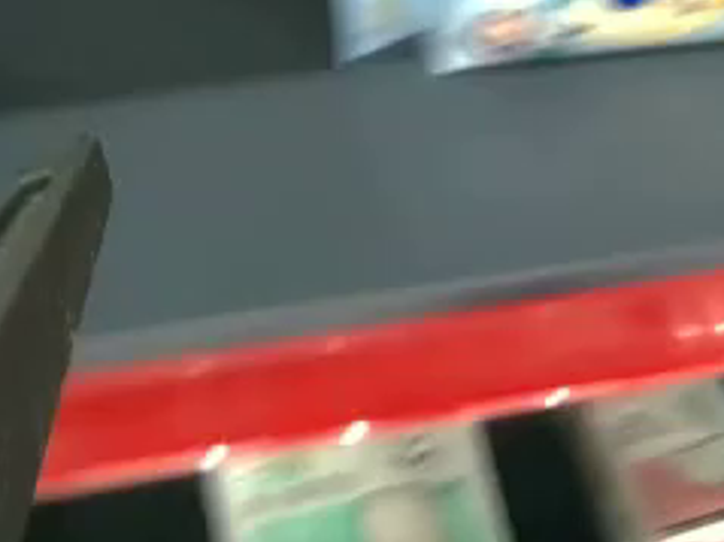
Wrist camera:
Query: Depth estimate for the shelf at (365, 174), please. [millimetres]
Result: 407 mm.
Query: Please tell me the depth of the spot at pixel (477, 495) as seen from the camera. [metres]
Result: 0.657 m.
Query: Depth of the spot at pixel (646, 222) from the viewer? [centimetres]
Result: 36.8 cm.
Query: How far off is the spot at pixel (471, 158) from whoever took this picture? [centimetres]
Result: 40.5 cm.
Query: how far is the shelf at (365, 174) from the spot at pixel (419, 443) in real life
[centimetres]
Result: 30.6 cm.
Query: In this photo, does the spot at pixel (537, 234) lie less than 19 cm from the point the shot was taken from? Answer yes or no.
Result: No.
